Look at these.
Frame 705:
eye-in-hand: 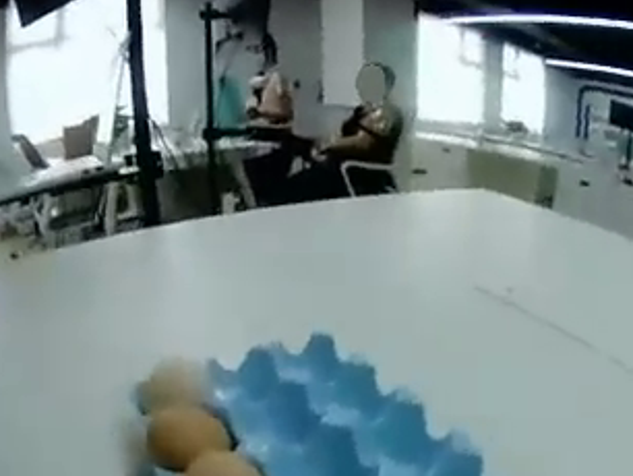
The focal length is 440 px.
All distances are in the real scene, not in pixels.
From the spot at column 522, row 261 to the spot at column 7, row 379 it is 25.5 inches.
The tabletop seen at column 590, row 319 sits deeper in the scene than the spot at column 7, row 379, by 5.0 inches.
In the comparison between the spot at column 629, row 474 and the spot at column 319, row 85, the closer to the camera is the spot at column 629, row 474.
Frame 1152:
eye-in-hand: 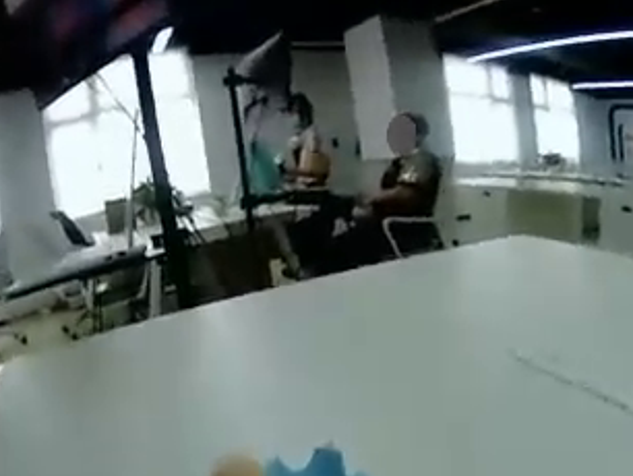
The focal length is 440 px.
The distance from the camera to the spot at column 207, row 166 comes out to 184.1 inches.
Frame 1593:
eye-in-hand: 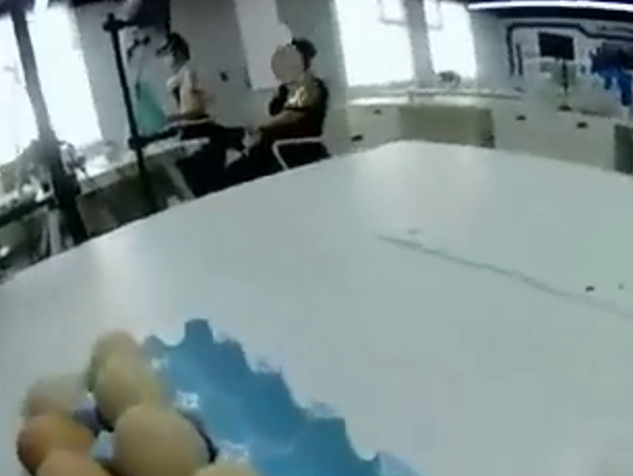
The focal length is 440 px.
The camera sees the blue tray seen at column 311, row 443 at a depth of 7.0 inches.
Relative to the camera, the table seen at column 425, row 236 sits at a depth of 19.0 inches.
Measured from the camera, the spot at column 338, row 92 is 183.7 inches away.
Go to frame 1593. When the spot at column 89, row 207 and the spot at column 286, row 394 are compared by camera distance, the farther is the spot at column 89, row 207.
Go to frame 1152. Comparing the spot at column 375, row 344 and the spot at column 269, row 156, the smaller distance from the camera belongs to the spot at column 375, row 344.
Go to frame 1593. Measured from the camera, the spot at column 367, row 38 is 218.5 inches away.
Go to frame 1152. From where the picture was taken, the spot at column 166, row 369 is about 18.6 inches away.
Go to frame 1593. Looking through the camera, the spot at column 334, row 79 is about 181.6 inches away.
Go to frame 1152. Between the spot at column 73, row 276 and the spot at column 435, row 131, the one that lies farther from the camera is the spot at column 435, row 131.
